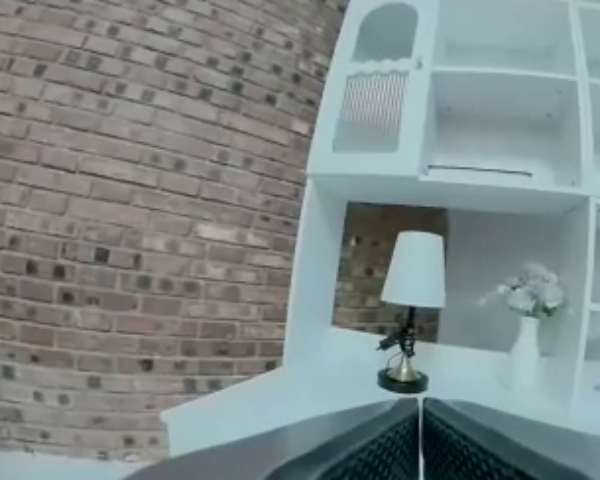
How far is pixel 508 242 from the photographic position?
40.53 inches

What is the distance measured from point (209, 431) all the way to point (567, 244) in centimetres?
87.5

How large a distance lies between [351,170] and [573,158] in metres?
0.56

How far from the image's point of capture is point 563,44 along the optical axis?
0.55 meters

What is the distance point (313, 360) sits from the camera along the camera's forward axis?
2.746 feet

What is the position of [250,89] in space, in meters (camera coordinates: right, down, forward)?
(-0.185, -0.494, 0.991)

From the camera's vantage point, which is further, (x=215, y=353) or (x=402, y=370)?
(x=215, y=353)

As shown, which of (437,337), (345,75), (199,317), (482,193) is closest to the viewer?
(482,193)

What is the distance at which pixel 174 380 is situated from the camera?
901mm

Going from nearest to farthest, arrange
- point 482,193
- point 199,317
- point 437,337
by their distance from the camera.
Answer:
point 482,193 → point 199,317 → point 437,337

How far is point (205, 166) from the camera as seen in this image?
950 mm

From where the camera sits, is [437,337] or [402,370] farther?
[437,337]

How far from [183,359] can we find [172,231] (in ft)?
1.24

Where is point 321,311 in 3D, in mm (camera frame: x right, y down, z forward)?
(59, 216, 902)

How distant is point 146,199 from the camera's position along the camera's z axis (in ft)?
2.93

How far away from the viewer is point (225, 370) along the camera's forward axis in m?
0.95

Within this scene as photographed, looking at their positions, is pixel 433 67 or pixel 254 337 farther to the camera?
pixel 254 337

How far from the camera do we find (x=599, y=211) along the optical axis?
1.479 ft

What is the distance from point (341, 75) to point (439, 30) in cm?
31.9

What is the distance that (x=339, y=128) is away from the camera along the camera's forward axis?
766 millimetres

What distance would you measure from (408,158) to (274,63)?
66.2cm

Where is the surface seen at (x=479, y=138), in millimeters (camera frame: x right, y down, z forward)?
(530, -329, 782)

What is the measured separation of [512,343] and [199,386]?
1.18 metres
